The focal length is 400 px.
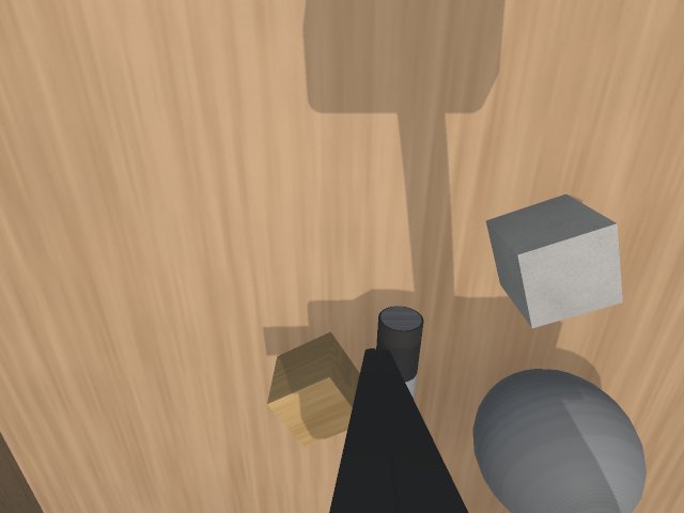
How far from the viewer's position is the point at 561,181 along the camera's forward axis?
0.17 metres

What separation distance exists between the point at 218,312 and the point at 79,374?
88 millimetres

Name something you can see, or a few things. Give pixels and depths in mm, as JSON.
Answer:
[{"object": "ball", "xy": [558, 446], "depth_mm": 158}, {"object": "battery", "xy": [402, 340], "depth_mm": 178}, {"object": "cube", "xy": [314, 389], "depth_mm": 175}]

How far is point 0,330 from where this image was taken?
0.20 metres

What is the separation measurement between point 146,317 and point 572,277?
19.0 centimetres

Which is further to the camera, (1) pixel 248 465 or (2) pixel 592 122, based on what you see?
(1) pixel 248 465

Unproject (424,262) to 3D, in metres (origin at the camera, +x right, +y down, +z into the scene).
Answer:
(0.038, 0.003, 0.184)

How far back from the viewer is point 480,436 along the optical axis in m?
0.18

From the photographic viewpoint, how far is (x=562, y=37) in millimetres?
145

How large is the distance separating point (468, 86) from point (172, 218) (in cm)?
13.3

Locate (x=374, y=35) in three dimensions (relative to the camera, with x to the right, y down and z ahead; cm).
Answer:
(1.2, -8.0, 14.4)

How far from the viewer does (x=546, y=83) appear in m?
0.15

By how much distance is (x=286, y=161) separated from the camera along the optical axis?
0.16 metres

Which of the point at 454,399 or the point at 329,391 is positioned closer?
the point at 329,391

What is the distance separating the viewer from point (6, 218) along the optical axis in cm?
17.3

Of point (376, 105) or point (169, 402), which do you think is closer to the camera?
point (376, 105)

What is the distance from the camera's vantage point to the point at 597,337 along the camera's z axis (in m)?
0.20

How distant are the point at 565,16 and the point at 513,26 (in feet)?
0.06
